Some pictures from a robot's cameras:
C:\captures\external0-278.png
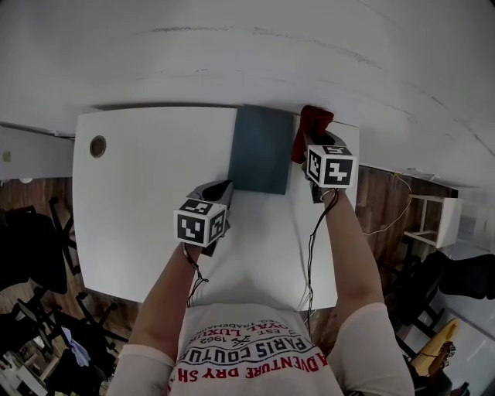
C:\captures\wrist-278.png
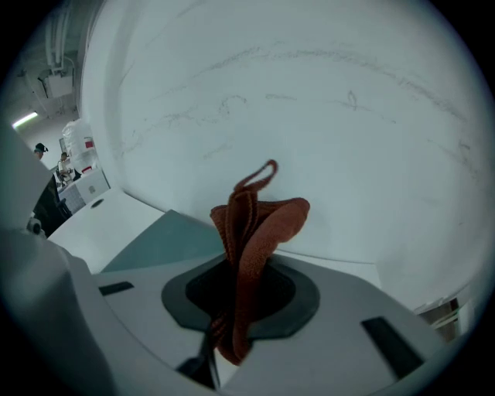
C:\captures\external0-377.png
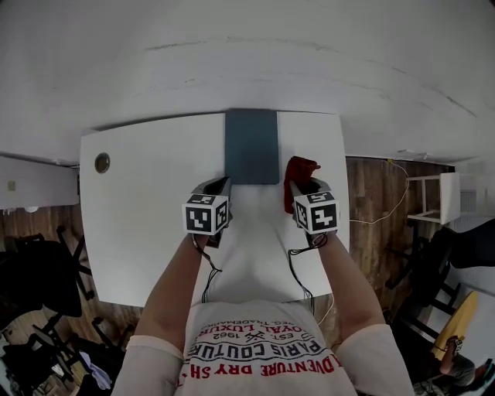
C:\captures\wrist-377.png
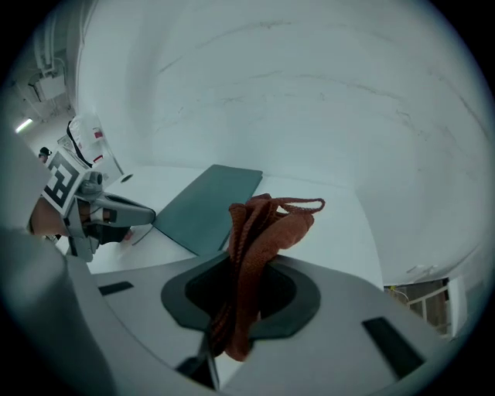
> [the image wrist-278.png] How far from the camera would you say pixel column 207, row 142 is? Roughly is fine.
roughly 5 in
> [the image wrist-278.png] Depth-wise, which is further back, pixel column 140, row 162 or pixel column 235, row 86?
pixel column 140, row 162
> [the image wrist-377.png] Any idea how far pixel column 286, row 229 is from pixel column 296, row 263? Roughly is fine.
roughly 1 in
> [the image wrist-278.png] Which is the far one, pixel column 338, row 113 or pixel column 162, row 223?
pixel column 162, row 223
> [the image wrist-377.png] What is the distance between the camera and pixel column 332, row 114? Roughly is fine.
roughly 6 in
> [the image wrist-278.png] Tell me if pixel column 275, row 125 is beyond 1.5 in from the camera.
yes
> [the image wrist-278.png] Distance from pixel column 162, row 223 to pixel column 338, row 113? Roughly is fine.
roughly 11 in
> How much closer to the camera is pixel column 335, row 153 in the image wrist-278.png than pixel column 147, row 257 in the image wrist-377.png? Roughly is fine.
3 in
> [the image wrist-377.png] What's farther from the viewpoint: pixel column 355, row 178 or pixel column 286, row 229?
pixel column 355, row 178
